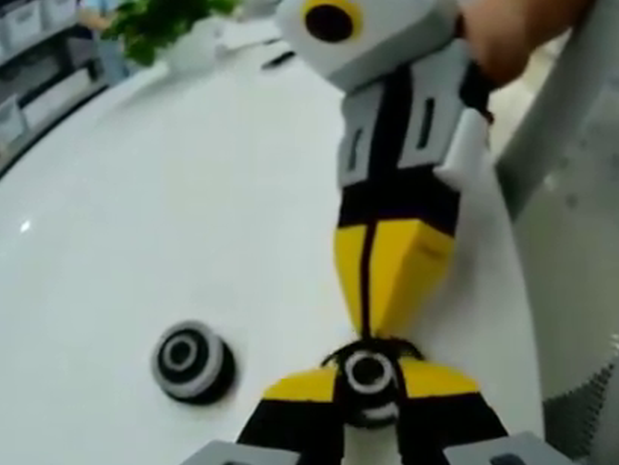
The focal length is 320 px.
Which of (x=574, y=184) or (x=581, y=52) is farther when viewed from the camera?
(x=574, y=184)

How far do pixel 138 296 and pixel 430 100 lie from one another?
0.216 meters

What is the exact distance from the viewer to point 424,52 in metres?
0.125

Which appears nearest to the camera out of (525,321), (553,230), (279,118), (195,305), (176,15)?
(525,321)

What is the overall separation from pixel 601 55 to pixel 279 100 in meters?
0.374

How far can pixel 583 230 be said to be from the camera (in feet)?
3.491

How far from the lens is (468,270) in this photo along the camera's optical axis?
0.545ft

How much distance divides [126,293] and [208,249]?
2.86 inches

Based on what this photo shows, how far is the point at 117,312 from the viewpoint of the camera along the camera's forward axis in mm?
195

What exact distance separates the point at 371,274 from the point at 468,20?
5.73 inches

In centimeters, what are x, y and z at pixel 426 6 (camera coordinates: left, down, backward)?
(-4.4, -9.3, -10.2)

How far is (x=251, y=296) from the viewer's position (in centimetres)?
18.6

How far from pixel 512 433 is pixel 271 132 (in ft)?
1.095

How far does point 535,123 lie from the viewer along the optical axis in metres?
0.194

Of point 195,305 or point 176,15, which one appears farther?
point 176,15

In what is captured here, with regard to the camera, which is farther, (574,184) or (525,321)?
(574,184)

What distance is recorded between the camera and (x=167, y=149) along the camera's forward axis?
1.217ft

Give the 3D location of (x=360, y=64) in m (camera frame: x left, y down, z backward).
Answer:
(-0.023, -0.082, -0.141)

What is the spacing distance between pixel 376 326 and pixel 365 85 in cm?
12.4

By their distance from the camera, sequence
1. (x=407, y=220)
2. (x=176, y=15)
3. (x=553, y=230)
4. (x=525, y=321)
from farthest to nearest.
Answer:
1. (x=553, y=230)
2. (x=176, y=15)
3. (x=525, y=321)
4. (x=407, y=220)

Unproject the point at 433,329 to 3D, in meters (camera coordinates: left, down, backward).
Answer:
(-0.060, 0.049, -0.147)

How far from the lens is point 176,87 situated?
641 millimetres

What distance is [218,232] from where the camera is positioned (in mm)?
233
